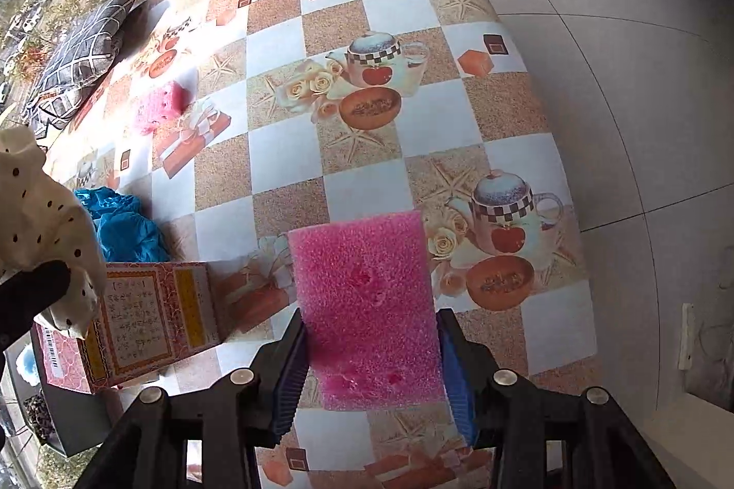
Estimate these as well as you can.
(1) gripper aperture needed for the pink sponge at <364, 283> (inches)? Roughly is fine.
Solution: 2 in.
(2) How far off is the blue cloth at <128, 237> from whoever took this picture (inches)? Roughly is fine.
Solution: 10 in.
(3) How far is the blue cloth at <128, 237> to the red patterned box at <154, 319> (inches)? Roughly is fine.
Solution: 5 in.
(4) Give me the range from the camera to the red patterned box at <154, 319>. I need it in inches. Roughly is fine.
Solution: 7 in.
